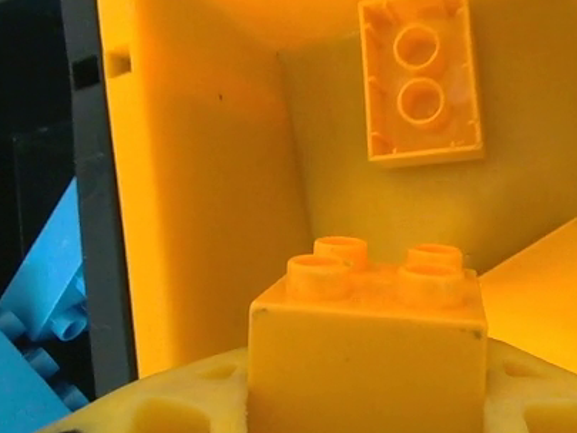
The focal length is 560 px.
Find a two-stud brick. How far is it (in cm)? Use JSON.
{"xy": [422, 73], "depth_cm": 15.7}
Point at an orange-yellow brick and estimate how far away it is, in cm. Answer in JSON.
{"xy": [368, 398], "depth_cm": 7.0}
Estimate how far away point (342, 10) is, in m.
0.16
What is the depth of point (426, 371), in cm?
6.9
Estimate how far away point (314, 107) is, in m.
0.18
